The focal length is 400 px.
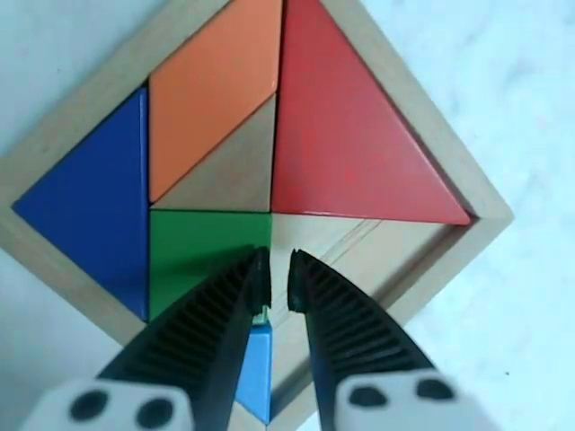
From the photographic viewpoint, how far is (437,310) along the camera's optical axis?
15.1 cm

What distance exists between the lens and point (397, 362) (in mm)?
83

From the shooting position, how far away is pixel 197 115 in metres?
0.115

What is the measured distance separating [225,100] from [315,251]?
0.184 ft

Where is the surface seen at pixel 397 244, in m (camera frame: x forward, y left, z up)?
(0.141, -0.035, -0.010)

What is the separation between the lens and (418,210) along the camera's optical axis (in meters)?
0.134

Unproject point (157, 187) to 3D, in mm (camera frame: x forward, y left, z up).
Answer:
(116, 39, 8)

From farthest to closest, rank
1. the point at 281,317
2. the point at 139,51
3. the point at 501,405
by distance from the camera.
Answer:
the point at 501,405
the point at 281,317
the point at 139,51

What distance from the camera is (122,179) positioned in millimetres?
114

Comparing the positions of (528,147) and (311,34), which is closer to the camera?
(311,34)

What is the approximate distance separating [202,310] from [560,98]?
0.143 meters

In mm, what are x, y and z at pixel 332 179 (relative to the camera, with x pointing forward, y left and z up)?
(126, -11, 11)

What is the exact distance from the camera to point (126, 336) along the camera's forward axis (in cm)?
12.2

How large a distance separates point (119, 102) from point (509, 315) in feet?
0.512

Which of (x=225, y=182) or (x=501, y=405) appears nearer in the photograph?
(x=225, y=182)

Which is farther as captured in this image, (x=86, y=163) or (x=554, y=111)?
(x=554, y=111)

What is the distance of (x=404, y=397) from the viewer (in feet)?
0.236

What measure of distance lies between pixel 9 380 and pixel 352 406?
0.379 feet

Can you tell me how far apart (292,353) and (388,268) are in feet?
0.146

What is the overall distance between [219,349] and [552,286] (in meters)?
0.137

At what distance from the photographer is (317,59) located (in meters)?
0.119

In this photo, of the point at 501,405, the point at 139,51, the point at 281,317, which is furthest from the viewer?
the point at 501,405

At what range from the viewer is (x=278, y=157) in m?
0.121
